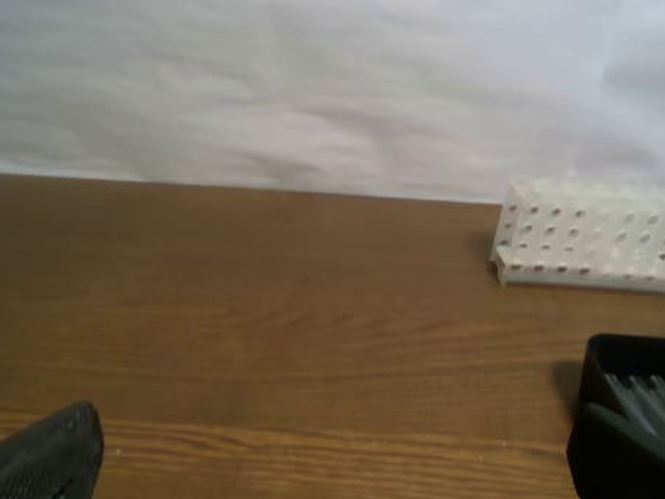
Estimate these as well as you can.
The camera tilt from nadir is 60°.
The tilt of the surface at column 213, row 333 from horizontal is 0°.
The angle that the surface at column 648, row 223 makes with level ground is 90°.
